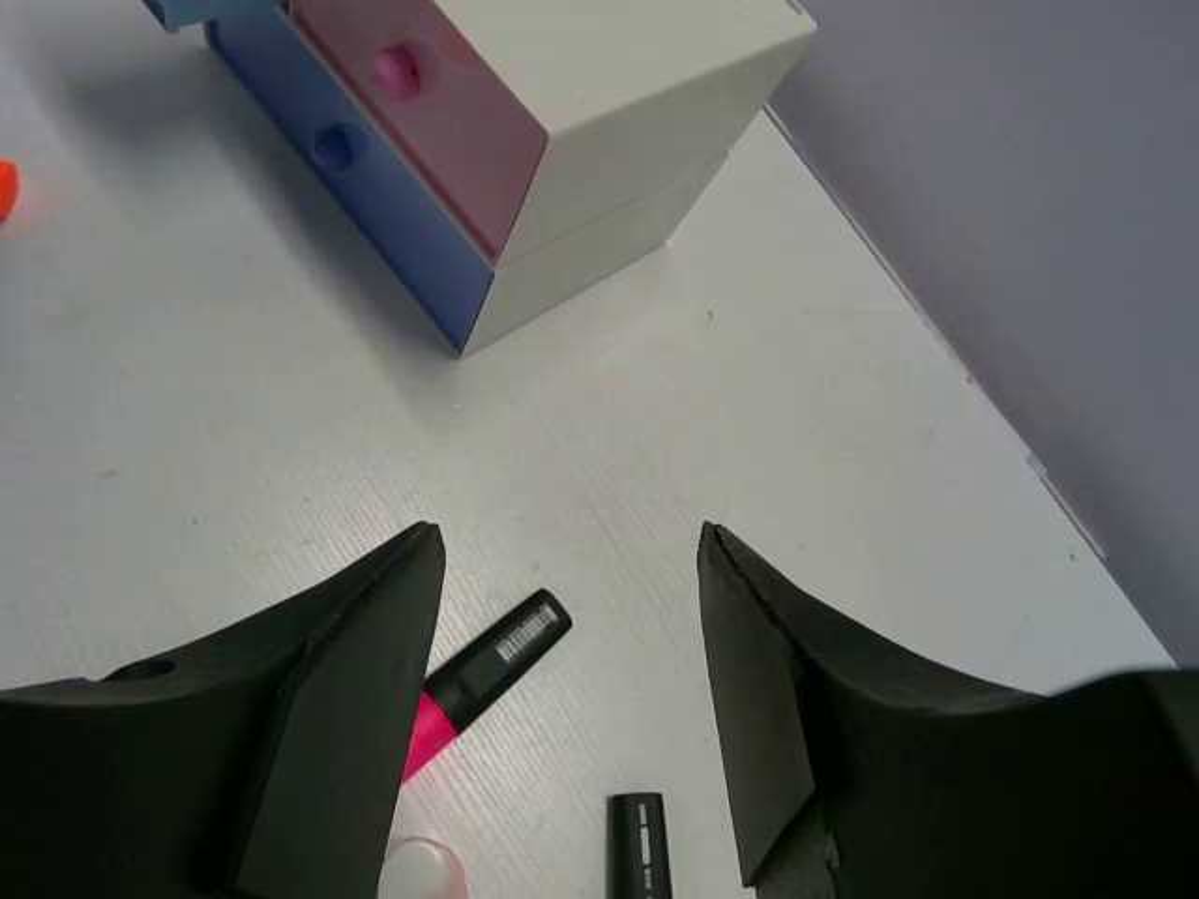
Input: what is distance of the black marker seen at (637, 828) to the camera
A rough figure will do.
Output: The depth is 318 mm.
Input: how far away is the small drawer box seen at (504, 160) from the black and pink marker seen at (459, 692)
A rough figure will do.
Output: Straight line: 214 mm.
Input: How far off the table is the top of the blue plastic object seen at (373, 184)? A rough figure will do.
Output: It reaches 66 mm.
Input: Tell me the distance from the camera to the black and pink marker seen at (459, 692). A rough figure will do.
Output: The black and pink marker seen at (459, 692) sits about 309 mm away.
